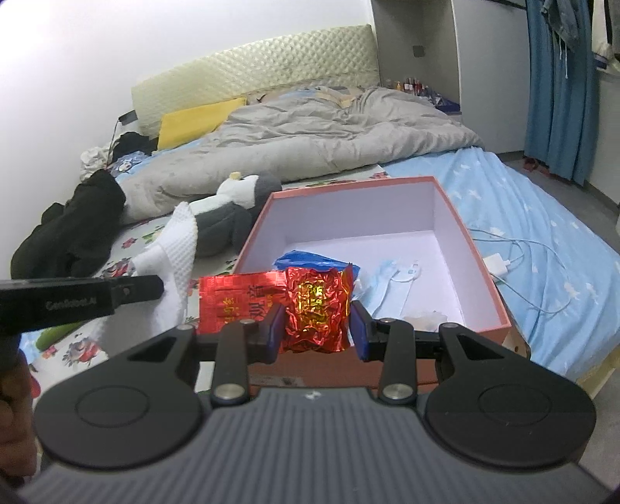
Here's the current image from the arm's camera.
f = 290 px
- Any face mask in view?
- Yes
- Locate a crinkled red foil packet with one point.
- column 316, row 306
